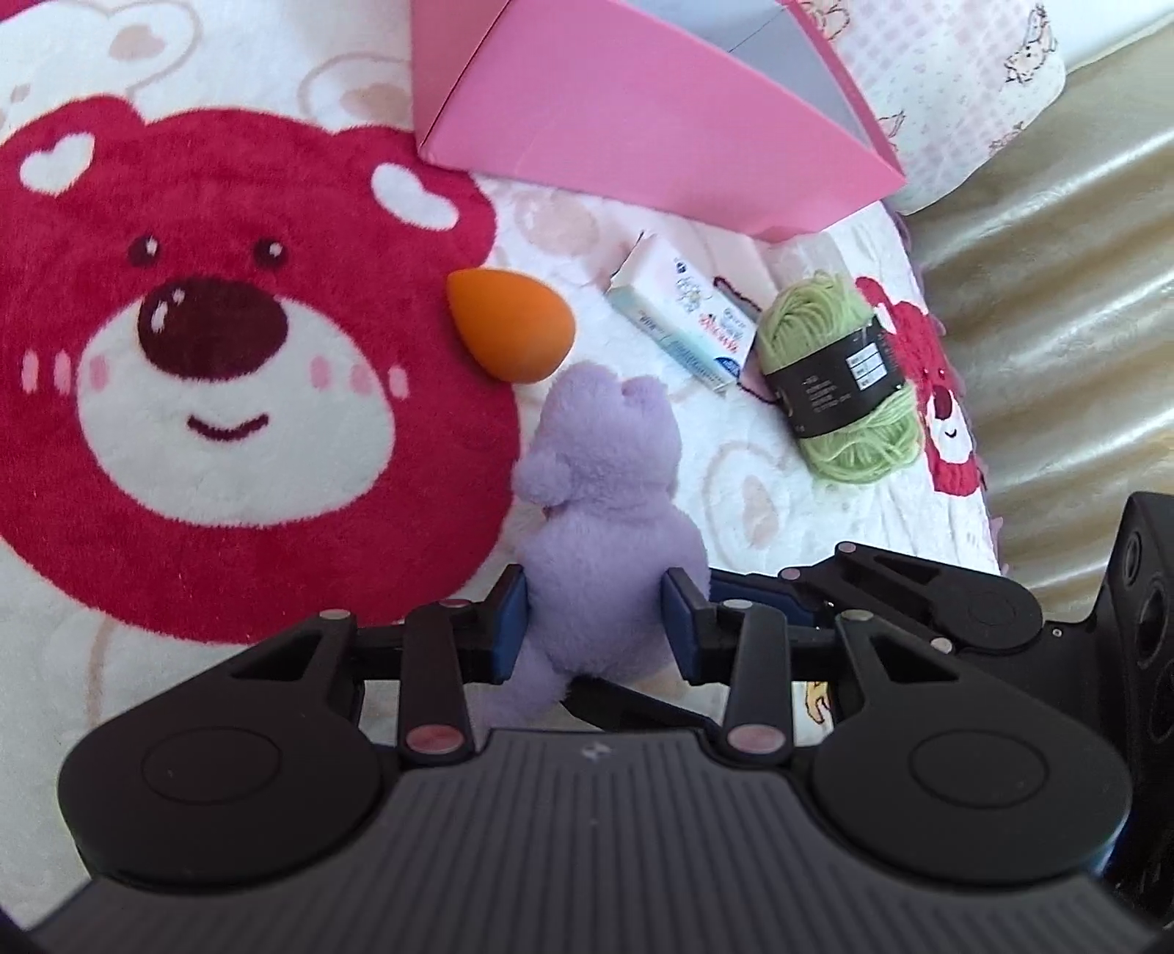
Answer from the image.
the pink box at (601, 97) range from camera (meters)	0.193
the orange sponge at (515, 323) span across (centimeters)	4.5
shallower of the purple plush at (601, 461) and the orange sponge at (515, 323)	purple plush
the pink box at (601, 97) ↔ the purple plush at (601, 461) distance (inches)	6.1
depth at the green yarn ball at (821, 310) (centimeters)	26.9
